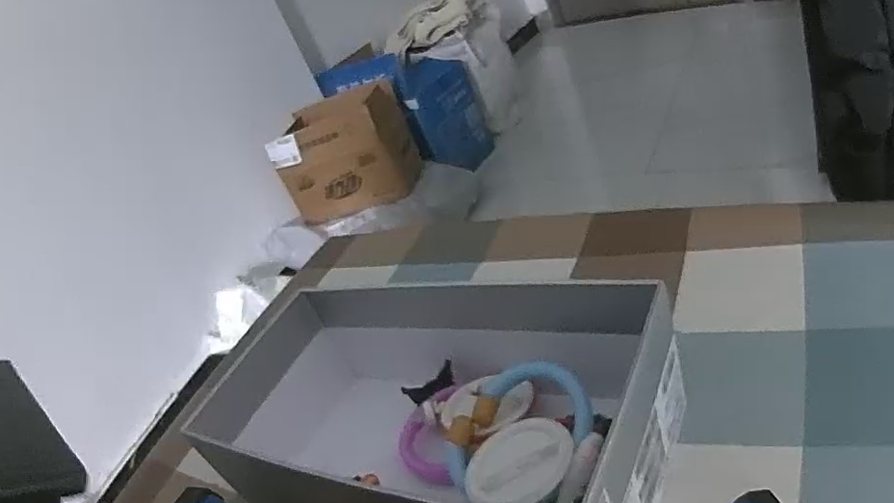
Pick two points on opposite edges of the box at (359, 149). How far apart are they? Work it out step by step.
Physical size ~ 29.1 cm
Edges: (283, 182), (408, 129)
Size in the image = sqrt((408 - 283)**2 + (182 - 129)**2) = 136 px
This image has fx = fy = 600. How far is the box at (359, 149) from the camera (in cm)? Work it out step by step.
Distance from the camera = focal length * physical size / size in the image = 600 * 29.1 / 136 = 128.4 cm
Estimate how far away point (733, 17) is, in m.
1.89
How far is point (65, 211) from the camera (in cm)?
87.3
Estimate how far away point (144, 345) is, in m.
1.03
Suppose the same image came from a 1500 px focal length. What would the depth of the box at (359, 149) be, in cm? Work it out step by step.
Distance from the camera = focal length * physical size / size in the image = 1500 * 29.1 / 136 = 321.0 cm
